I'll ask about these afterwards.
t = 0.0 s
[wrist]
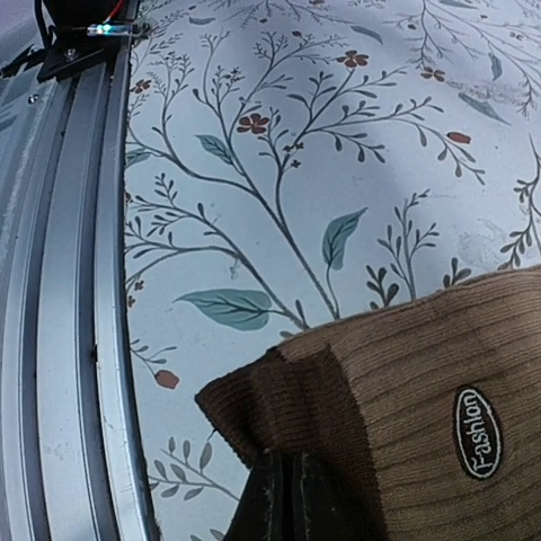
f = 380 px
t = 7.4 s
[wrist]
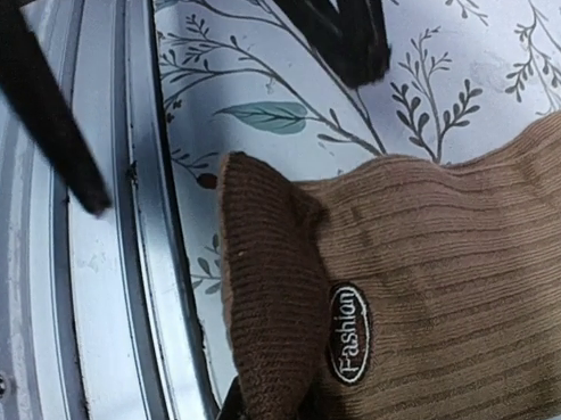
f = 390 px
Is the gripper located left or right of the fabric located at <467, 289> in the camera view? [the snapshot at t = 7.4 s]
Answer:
left
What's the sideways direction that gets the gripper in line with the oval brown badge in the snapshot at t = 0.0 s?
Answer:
right
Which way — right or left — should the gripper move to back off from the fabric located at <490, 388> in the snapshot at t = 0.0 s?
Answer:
left
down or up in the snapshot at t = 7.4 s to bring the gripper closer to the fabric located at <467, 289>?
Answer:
up
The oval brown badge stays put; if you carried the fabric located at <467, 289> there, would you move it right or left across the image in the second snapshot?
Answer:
left
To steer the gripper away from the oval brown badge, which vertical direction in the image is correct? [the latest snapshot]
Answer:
down
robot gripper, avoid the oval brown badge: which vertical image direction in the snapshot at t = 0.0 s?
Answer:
down
